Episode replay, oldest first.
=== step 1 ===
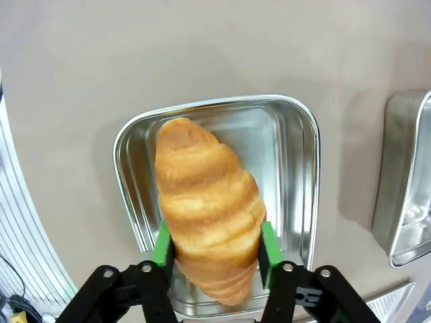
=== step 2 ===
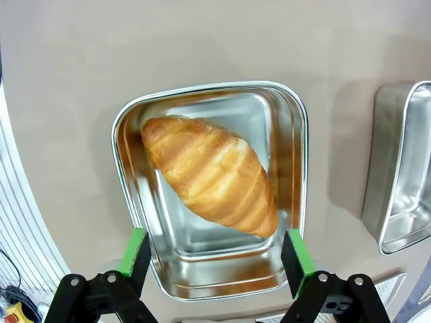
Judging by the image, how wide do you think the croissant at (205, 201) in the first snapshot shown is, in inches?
About 2.1 inches across.
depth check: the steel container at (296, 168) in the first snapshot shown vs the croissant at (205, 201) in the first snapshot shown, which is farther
The steel container.
